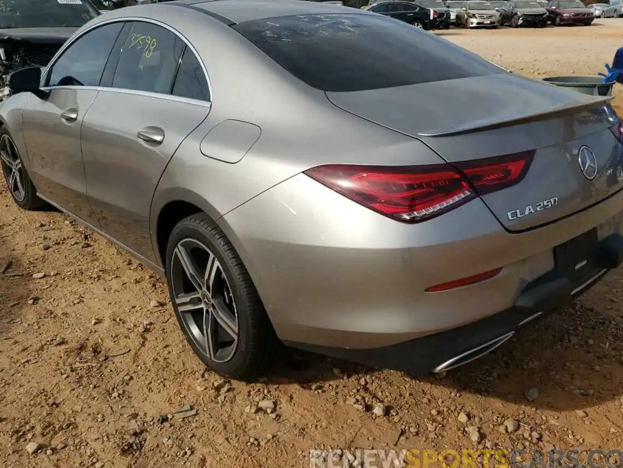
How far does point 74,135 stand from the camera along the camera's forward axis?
131 inches

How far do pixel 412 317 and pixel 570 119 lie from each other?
3.23 feet

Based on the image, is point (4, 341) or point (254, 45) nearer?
point (254, 45)

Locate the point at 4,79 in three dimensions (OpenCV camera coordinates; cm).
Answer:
(-354, -179, 677)

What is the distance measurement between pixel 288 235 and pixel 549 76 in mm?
10189

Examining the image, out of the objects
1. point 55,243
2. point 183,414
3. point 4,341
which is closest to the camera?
point 183,414

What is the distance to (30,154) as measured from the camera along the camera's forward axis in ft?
13.3

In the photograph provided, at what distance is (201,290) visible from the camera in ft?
8.56

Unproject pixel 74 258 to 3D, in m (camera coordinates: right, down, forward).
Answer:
(-1.61, 0.16, 3.99)

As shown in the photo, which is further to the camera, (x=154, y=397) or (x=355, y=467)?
(x=154, y=397)

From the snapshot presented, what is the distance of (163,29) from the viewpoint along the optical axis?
9.44ft

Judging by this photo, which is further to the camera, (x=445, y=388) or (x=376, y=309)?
(x=445, y=388)

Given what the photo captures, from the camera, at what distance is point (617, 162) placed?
7.58 feet

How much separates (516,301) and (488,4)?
32.1m

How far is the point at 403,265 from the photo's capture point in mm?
1849

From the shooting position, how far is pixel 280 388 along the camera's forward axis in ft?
8.51

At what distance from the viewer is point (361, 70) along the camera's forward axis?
2.44m

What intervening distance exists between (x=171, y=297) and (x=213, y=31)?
1.26 m

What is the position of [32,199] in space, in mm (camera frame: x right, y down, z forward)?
(-2192, -268, 4610)

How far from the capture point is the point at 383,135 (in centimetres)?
197

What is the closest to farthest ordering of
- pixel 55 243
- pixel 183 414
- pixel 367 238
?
1. pixel 367 238
2. pixel 183 414
3. pixel 55 243

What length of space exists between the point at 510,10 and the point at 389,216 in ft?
105

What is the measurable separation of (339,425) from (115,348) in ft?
4.09
